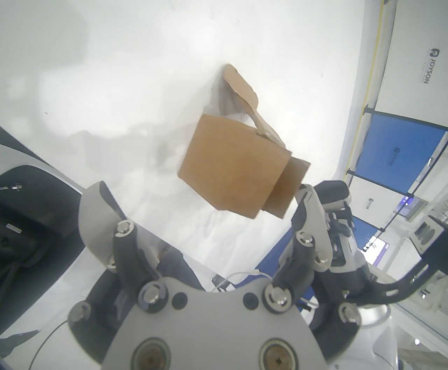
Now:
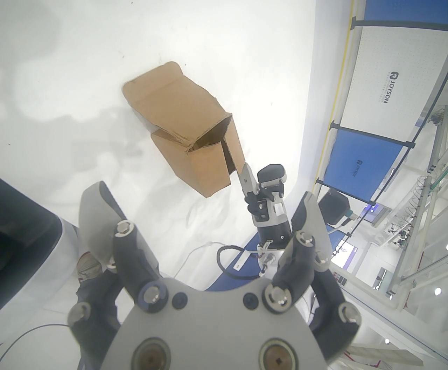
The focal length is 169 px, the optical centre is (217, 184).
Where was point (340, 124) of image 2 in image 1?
[375, 109]
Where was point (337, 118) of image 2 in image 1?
[372, 102]
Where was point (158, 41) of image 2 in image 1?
out of view
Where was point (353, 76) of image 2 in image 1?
[389, 55]
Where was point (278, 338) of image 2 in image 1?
on the gripper
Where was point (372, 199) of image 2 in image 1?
[410, 191]
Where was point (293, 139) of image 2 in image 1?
[339, 118]
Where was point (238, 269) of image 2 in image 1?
hidden
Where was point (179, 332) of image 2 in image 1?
on the gripper
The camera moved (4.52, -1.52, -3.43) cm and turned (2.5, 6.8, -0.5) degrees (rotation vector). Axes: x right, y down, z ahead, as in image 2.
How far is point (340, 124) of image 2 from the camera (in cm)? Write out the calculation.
In image 1: (375, 109)
Lens distortion: too large to triangulate
Depth by eye ≈ 275.6 cm
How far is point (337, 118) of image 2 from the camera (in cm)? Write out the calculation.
In image 1: (372, 102)
Lens distortion: too large to triangulate
Depth by eye ≈ 273.2 cm
